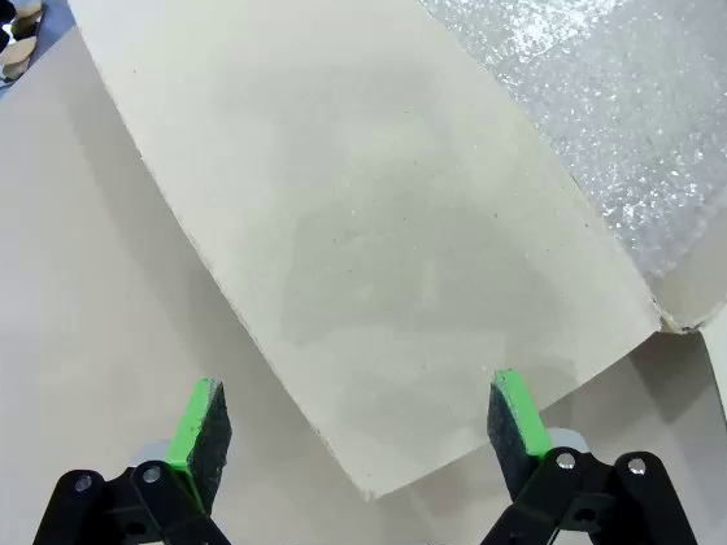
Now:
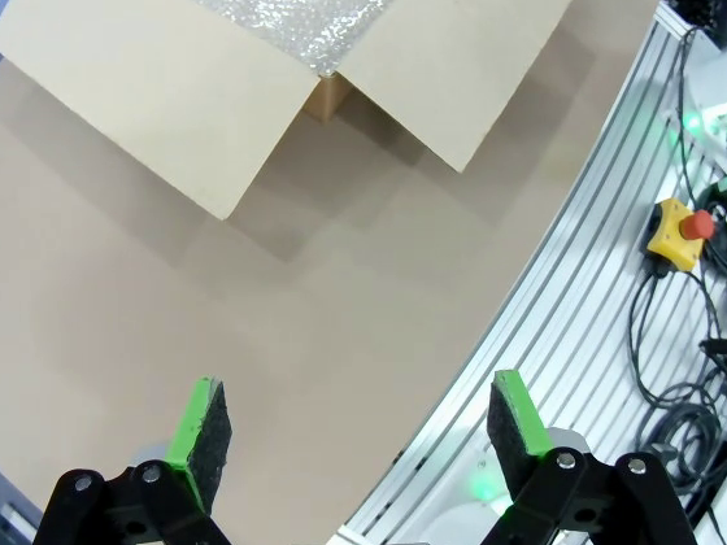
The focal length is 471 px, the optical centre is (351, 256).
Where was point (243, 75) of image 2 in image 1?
[514, 260]
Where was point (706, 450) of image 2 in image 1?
out of view
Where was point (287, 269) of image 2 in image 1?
[433, 525]
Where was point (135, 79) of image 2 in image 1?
[278, 162]
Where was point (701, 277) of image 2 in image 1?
out of view
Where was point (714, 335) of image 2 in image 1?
out of view
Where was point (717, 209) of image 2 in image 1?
out of view
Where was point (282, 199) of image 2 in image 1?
hidden
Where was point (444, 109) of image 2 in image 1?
out of view
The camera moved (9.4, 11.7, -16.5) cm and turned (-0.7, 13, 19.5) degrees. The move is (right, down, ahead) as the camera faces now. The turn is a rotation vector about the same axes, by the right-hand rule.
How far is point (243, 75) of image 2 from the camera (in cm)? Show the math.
In image 1: (514, 260)
Lens distortion: too large to triangulate
Depth: about 31.6 cm
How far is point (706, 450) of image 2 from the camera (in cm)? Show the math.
In image 1: out of view, so can't triangulate
Depth: about 54.7 cm
